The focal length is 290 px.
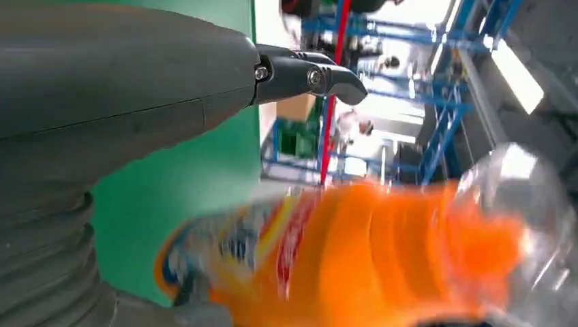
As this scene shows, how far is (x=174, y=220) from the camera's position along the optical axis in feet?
1.665

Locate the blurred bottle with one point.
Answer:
(382,259)

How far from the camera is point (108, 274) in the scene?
1.204 feet
